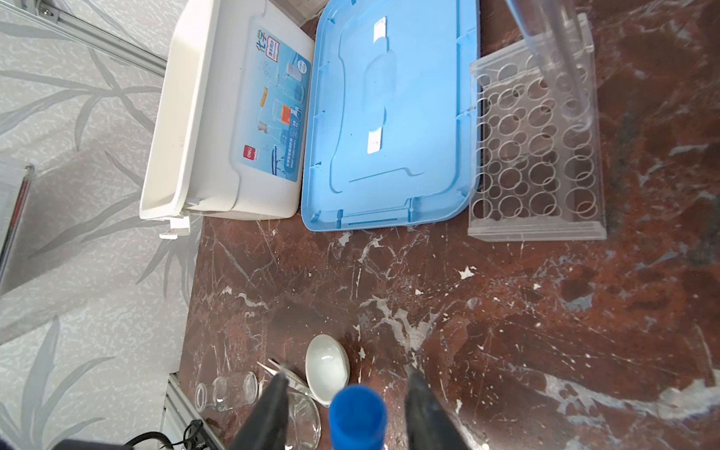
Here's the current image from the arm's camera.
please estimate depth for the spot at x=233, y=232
Roughly 60.5 centimeters.
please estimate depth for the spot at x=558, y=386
Roughly 20.7 centimeters.
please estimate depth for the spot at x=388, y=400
Roughly 29.3 centimeters.
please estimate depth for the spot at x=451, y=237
Roughly 27.4 centimeters.
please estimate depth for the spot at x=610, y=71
Roughly 21.2 centimeters.
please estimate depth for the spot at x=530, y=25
Roughly 13.4 centimeters.
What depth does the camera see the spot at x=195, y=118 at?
Roughly 31.2 centimeters.
